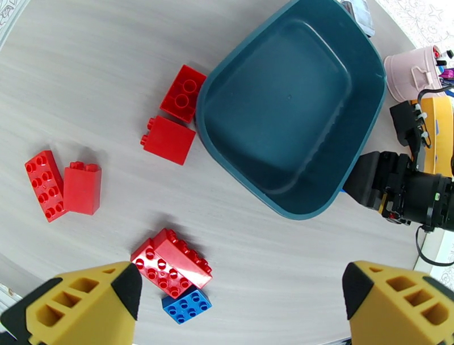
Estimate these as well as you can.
Straight-line from the fingertips, is the red lego at [180, 101] further than 7.1 centimetres away? Write 1 for yes and 0 for no. Answer: 1
In comparison with the red lego at [180, 101], is the dark teal tray at [289, 106] positioned left or right in the photo? Answer: right
Which vertical image direction gets the gripper lined up with the dark teal tray at [289, 106]? Answer: up
